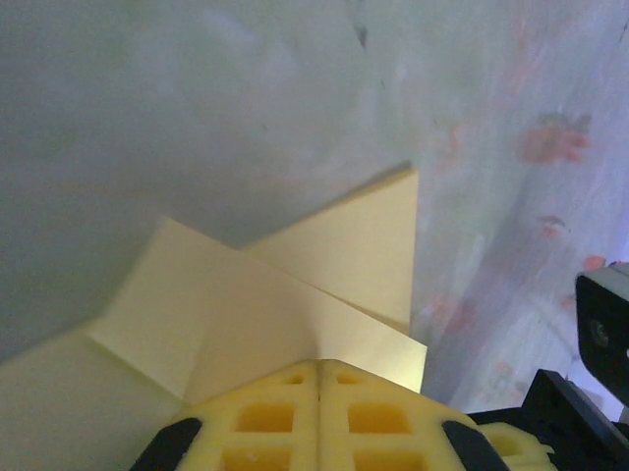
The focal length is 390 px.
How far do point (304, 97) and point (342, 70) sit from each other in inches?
0.44

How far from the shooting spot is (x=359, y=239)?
9.3cm

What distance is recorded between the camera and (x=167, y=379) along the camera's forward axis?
0.064 m

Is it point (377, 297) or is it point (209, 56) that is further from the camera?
point (377, 297)

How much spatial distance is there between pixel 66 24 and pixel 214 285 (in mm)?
41

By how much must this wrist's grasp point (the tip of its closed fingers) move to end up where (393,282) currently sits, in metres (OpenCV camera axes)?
(0.022, -0.016, 0.016)

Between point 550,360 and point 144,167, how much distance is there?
0.472 metres

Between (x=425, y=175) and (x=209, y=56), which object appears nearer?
(x=209, y=56)

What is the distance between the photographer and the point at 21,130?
0.137 feet

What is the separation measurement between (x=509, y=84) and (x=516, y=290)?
0.129m

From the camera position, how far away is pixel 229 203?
64 millimetres

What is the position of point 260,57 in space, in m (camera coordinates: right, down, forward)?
(-0.008, -0.028, 0.060)

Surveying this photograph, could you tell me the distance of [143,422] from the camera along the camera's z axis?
0.063 metres

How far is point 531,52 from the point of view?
5.41 inches

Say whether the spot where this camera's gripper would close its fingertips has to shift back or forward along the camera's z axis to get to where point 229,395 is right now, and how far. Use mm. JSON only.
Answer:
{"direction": "back", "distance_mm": 23}

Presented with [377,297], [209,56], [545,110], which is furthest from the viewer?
[545,110]

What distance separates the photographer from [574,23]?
162 mm

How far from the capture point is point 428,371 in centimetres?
15.1

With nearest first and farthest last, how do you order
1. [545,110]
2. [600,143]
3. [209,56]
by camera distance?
[209,56], [545,110], [600,143]

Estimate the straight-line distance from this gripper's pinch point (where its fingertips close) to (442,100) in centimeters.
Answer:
7.4

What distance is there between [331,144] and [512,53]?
8.9 centimetres

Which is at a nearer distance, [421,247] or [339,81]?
[339,81]

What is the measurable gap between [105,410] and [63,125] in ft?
0.137

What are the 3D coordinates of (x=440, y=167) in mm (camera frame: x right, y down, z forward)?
(37, -20, 112)

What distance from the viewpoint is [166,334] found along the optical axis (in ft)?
0.203

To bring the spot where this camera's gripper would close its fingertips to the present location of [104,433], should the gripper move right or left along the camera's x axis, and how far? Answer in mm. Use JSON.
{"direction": "left", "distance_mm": 33}

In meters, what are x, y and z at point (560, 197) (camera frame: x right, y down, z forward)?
(0.150, -0.023, 0.233)
